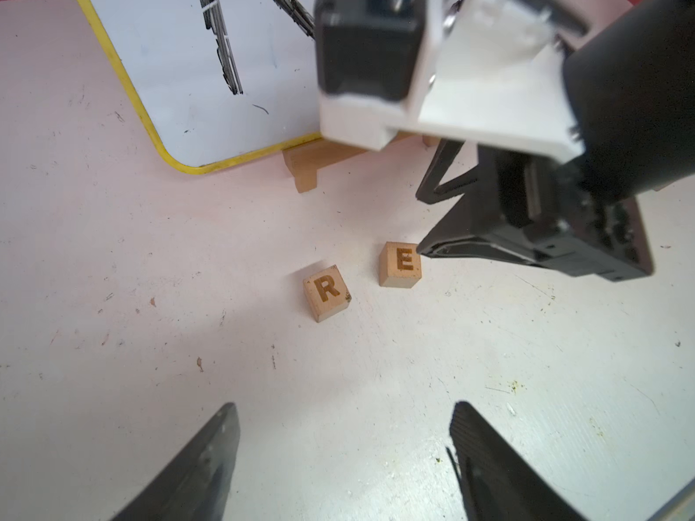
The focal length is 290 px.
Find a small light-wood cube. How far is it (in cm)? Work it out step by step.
Pixel: (327, 295)
Opposite edges: (308, 302), (345, 284)
Apparent size = √((345 - 308)² + (302 - 284)²) = 41 px
Actual size ≈ 3.1 cm
Depth = focal length · actual size / apparent size = 290 · 3.1 / 41 = 21.9 cm
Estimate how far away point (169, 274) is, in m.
0.249
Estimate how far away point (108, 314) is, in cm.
23.3
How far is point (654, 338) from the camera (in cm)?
27.8
